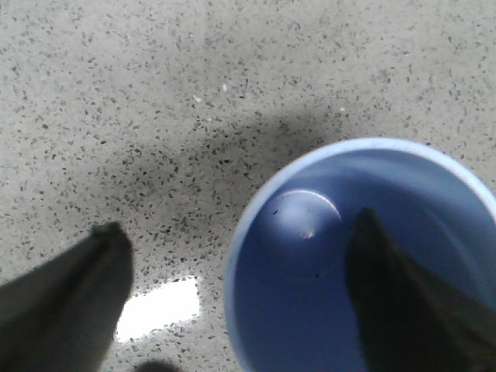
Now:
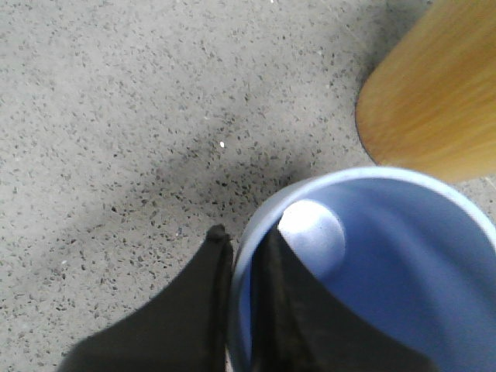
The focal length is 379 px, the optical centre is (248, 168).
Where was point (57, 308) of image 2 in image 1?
[375, 106]
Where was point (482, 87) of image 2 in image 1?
out of view
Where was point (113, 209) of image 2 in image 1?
[449, 39]
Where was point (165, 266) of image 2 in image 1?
[477, 109]
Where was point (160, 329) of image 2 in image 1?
on the gripper
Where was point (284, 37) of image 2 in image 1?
out of view
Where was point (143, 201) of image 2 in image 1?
[477, 44]
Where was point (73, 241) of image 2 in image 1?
[406, 53]
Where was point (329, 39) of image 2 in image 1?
out of view
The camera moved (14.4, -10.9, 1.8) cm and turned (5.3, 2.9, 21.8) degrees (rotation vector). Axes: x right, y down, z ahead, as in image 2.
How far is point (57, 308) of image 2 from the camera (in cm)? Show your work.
Match in image 1: (375, 106)
Lens distortion: small
Corrected for the turn = (375, 106) rotated by (-5.3, -2.9, -21.8) degrees = (328, 104)
Parallax in x = 328 - 57 = 271 px
Pixels from centre = 328 - 248 = 80 px
Depth = (focal length * move right - pixels from centre * move ahead) / parallax = (379 * 14.4 - 80 * 1.8) / 271 = (5457.6 - 144) / 271 = 5313.6 / 271 = 19.6 cm
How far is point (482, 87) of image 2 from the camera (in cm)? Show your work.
Match in image 1: out of view, so can't triangulate
Estimated depth ~ 12.2 cm
